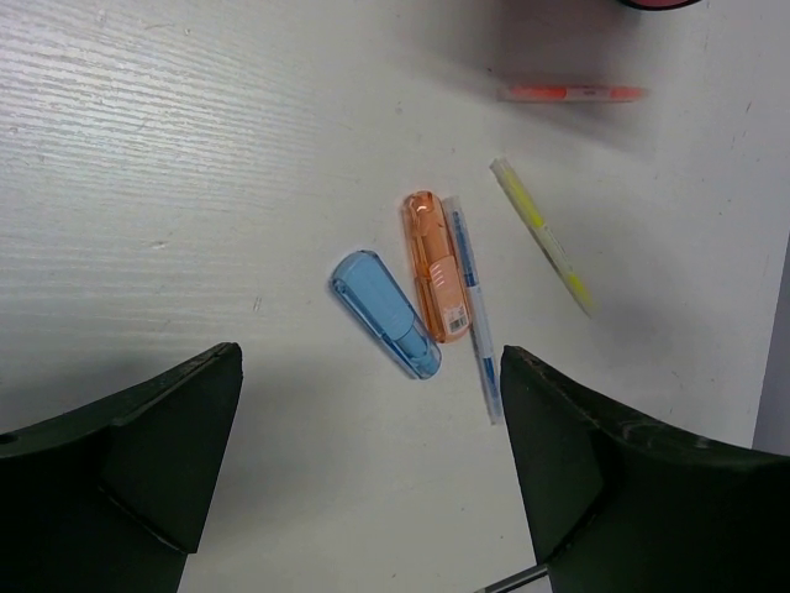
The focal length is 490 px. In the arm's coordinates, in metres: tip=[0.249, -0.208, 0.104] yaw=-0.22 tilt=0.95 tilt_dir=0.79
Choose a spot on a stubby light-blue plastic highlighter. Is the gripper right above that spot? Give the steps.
Stubby light-blue plastic highlighter: at (363, 283)
Where the gripper would land: (256, 317)
Error right in the picture: about 0.049 m
Error up in the picture: about 0.014 m
Picture right, in the arm's axes = (cos(yaw), sin(yaw)) = (cos(-0.22), sin(-0.22)) = (0.976, -0.218)
Picture up, in the arm's axes = (-sin(yaw), cos(yaw)) = (0.218, 0.976)
Move = error right * picture right + error up * picture up = 0.049 * (0.976, -0.218) + 0.014 * (0.218, 0.976) = (0.051, 0.003) m
Goal = tip + move = (0.249, -0.208) + (0.051, 0.003) = (0.300, -0.205) m
Length of the move = sqrt(0.051^2 + 0.003^2) = 0.051 m
Lined up (within 0.02 m)? 0.051 >= 0.02, so no
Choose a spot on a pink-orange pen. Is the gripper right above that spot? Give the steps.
Pink-orange pen: at (520, 93)
Where the gripper would land: (256, 317)
Error right in the picture: about 0.165 m
Error up in the picture: about 0.124 m
Picture right, in the arm's axes = (cos(yaw), sin(yaw)) = (cos(-0.22), sin(-0.22)) = (0.976, -0.218)
Picture up, in the arm's axes = (-sin(yaw), cos(yaw)) = (0.218, 0.976)
Move = error right * picture right + error up * picture up = 0.165 * (0.976, -0.218) + 0.124 * (0.218, 0.976) = (0.188, 0.085) m
Goal = tip + move = (0.249, -0.208) + (0.188, 0.085) = (0.437, -0.123) m
Length of the move = sqrt(0.188^2 + 0.085^2) = 0.206 m
Lined up (within 0.02 m)? 0.206 >= 0.02, so no
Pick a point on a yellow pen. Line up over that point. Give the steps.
Yellow pen: at (509, 179)
Where the gripper would land: (256, 317)
Error right in the picture: about 0.158 m
Error up in the picture: about 0.072 m
Picture right, in the arm's axes = (cos(yaw), sin(yaw)) = (cos(-0.22), sin(-0.22)) = (0.976, -0.218)
Picture up, in the arm's axes = (-sin(yaw), cos(yaw)) = (0.218, 0.976)
Move = error right * picture right + error up * picture up = 0.158 * (0.976, -0.218) + 0.072 * (0.218, 0.976) = (0.170, 0.036) m
Goal = tip + move = (0.249, -0.208) + (0.170, 0.036) = (0.419, -0.172) m
Length of the move = sqrt(0.170^2 + 0.036^2) = 0.174 m
Lined up before the move (within 0.02 m)? 0.174 >= 0.02, so no
